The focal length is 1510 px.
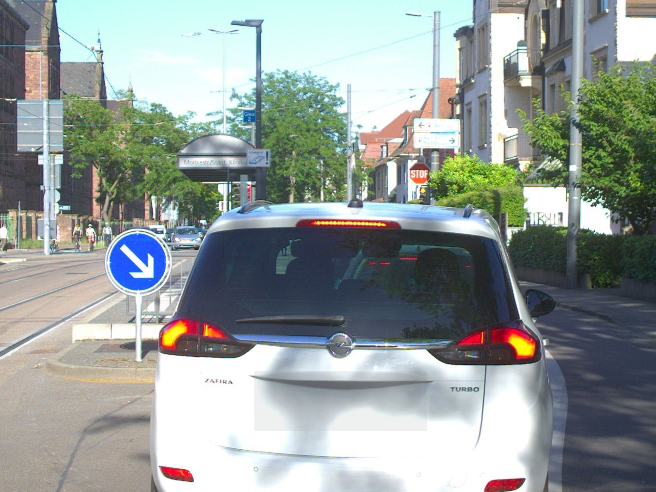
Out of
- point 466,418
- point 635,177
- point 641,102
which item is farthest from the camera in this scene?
point 635,177

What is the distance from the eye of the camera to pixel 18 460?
9.86m

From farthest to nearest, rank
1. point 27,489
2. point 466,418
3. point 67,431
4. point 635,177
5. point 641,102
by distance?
1. point 635,177
2. point 641,102
3. point 67,431
4. point 27,489
5. point 466,418

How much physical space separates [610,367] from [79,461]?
8.57 metres

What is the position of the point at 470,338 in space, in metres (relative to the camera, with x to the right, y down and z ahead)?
(0.59, 0.38, 6.23)

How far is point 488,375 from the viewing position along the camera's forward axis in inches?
245

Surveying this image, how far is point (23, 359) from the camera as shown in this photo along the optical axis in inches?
668

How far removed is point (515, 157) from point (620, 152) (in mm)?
32386

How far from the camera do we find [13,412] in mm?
12241

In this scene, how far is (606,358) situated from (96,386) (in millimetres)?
6691

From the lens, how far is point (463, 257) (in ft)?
21.0

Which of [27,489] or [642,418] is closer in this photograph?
[27,489]

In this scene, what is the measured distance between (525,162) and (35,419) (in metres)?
54.8

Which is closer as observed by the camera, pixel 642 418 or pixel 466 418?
pixel 466 418

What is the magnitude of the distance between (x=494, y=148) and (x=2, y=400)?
58.7 m

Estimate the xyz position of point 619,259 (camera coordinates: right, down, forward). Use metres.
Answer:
(6.60, 0.30, 34.12)

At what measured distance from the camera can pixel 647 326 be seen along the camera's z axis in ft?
77.5

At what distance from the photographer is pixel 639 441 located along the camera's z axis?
1117cm

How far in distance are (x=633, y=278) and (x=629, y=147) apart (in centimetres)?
385

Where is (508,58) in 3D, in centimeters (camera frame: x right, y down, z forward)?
(802, -826, 6683)

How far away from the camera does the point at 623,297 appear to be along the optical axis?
99.2ft

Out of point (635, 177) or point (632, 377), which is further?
point (635, 177)

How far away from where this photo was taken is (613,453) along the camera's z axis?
10691 millimetres
